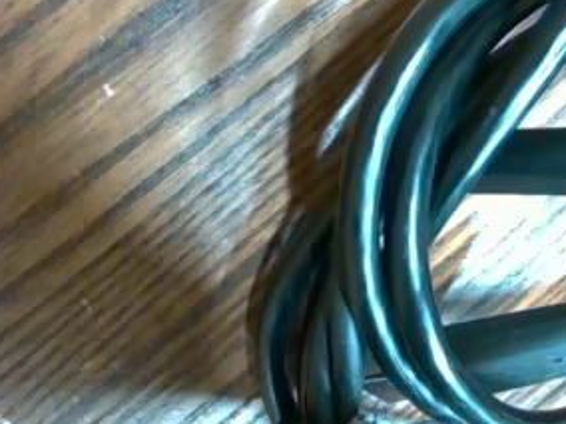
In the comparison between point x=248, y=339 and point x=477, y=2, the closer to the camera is point x=477, y=2.
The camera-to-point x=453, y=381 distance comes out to 8.2 centimeters.
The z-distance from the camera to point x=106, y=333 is 9.2 centimeters.
